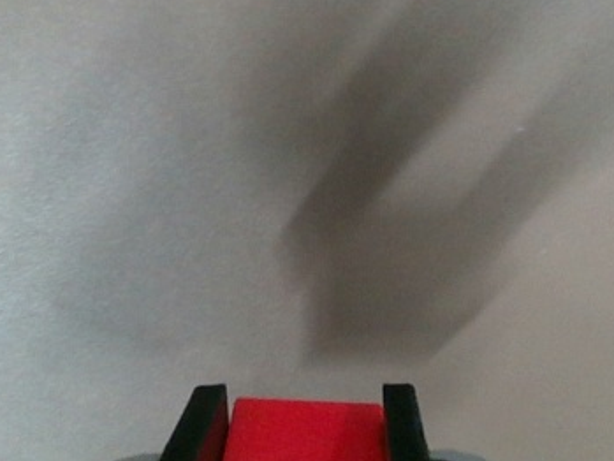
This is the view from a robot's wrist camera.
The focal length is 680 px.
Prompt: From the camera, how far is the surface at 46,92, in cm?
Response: 16.0 cm

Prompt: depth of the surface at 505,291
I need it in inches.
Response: 7.5 in

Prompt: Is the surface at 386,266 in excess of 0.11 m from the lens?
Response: yes

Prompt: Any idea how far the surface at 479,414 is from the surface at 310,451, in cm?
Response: 8.7 cm

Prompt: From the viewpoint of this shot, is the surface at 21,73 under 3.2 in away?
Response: no

